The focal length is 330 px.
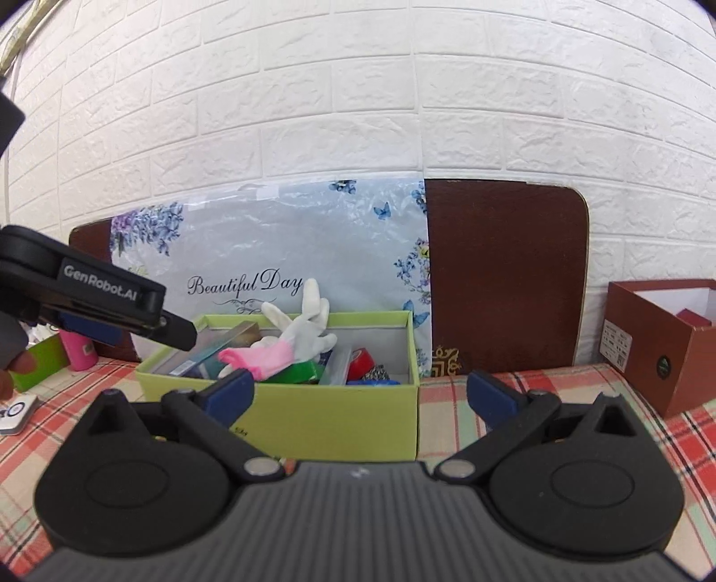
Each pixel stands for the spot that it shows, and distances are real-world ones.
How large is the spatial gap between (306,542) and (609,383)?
1.405 feet

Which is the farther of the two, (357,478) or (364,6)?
(364,6)

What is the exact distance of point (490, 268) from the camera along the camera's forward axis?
372 millimetres

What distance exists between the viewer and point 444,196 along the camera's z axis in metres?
0.360

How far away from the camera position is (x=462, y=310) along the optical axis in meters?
0.389

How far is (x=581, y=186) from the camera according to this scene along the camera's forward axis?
1.142 ft

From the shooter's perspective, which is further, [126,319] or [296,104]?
[296,104]

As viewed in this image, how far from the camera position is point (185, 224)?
1.323 feet

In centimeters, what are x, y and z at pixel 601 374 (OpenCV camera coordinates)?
(31.5, 10.8, 33.8)

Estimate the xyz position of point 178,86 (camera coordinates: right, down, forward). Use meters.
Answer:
(-0.270, -0.306, 0.373)

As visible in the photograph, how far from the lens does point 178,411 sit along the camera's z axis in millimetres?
69

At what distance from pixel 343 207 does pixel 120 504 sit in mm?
364

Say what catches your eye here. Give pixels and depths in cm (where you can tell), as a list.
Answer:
- brown box [662,340]
- plaid cloth [452,417]: 32.3 cm

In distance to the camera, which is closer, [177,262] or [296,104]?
[296,104]

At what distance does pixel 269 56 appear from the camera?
351mm

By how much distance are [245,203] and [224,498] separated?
390 millimetres

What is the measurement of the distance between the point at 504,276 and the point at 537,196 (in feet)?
0.346

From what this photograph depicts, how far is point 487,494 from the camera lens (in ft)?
0.157
